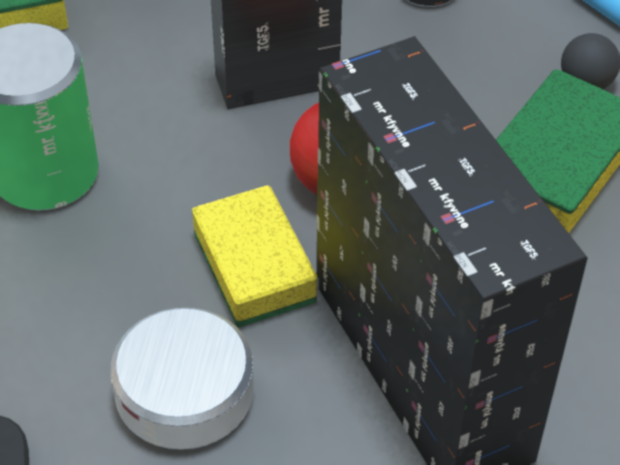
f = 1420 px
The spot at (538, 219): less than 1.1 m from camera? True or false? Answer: true
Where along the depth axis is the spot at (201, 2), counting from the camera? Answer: 1.106 m
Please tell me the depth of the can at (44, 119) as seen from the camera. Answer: 0.901 m
